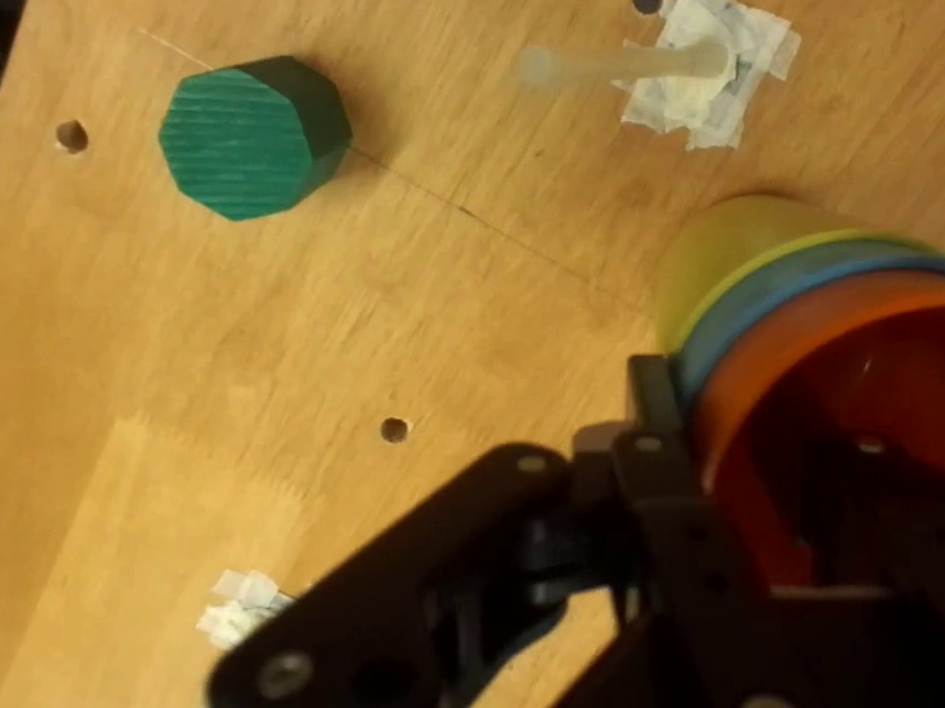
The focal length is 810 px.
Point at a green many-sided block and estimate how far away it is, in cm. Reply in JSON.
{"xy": [256, 131], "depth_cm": 20.2}
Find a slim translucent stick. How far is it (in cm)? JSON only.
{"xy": [672, 62], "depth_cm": 19.7}
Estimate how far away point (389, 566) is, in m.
0.097
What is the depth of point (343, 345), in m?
0.264
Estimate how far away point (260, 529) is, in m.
0.291
